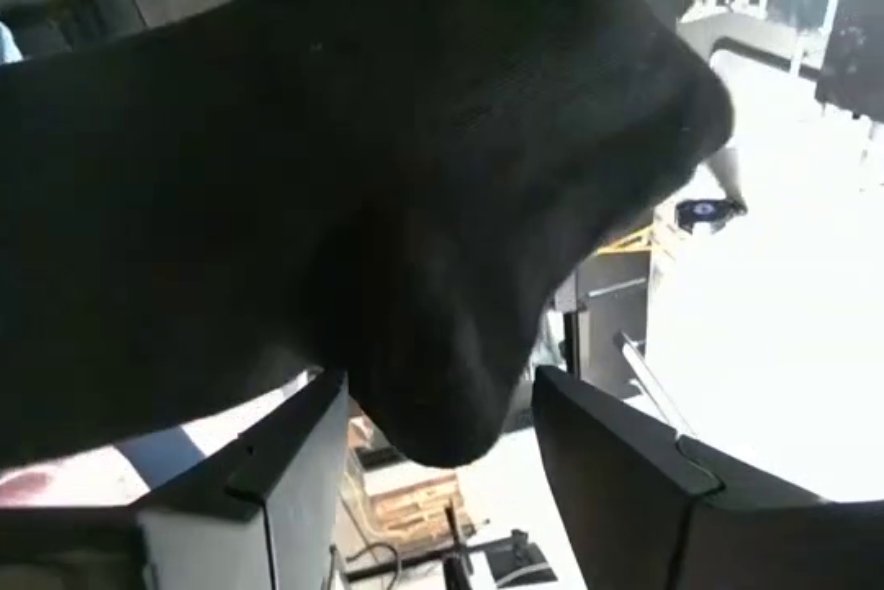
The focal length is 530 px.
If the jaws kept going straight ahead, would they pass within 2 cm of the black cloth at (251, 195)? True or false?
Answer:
false
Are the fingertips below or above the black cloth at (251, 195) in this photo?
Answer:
below
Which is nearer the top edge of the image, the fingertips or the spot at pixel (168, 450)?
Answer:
the fingertips
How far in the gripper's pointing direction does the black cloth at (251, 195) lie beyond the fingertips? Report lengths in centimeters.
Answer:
1.2 cm
